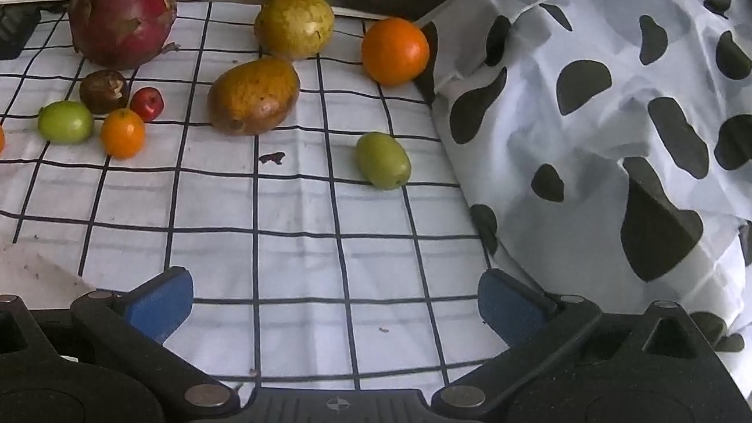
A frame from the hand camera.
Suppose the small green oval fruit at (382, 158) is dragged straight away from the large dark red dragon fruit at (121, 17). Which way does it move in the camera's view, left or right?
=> right
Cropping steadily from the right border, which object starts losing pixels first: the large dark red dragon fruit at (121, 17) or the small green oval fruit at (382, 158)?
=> the small green oval fruit
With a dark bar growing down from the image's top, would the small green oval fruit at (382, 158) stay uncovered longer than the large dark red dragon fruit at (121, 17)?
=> yes
